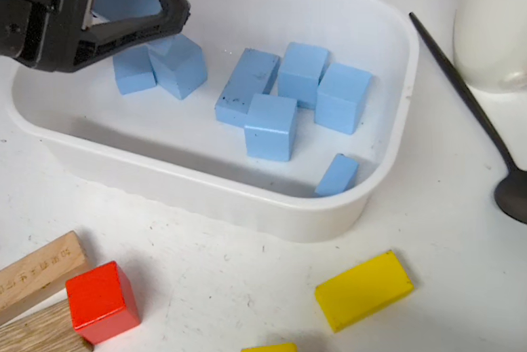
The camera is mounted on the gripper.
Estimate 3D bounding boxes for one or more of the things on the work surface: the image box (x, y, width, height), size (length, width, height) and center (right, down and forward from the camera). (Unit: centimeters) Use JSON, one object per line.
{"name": "red block", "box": [66, 262, 75, 83], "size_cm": [3.3, 3.0, 2.9], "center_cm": [-8.8, 7.0, 25.5]}

